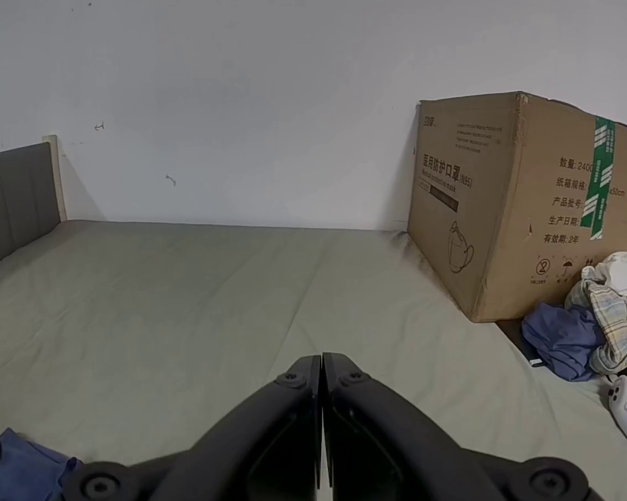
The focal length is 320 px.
Which is further off, the surface at 358,289 or the surface at 114,386? Answer: the surface at 358,289
Which is further off, the surface at 202,294 or the surface at 64,361? Answer: the surface at 202,294
Which is further off, the surface at 549,391 or the surface at 318,187? Answer: the surface at 318,187
Please tell me the depth of the surface at 132,346 as seen from the camera. Report lengths in mm. A rough figure will do. Answer: 523mm
